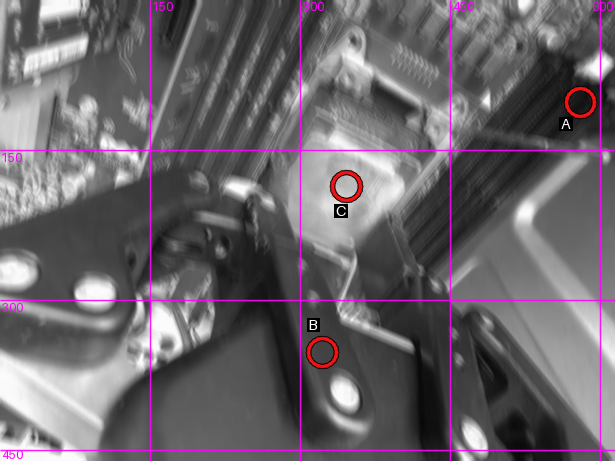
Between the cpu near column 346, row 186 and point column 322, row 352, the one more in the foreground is point column 322, row 352.
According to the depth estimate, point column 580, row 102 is 0.17 m from the camera.
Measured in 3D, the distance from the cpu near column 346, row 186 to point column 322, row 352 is 0.08 m.
